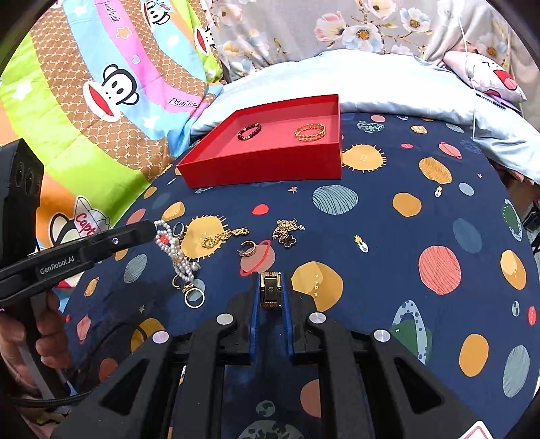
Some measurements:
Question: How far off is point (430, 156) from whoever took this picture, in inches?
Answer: About 8.9 inches.

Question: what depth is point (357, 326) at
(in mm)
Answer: Its depth is about 131 millimeters.

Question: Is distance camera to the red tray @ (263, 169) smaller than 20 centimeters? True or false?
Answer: false

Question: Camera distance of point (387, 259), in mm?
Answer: 158 millimeters or so.

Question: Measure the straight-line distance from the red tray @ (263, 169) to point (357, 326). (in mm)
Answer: roughly 204 millimeters

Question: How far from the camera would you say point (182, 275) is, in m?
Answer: About 0.194 meters from the camera.

